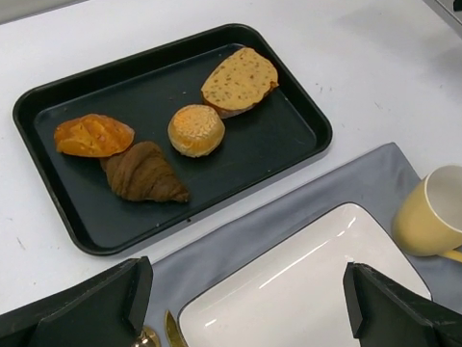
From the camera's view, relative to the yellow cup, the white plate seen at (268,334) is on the left.
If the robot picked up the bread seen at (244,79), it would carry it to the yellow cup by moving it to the right in the frame.
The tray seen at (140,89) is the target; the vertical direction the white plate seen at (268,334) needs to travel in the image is up.
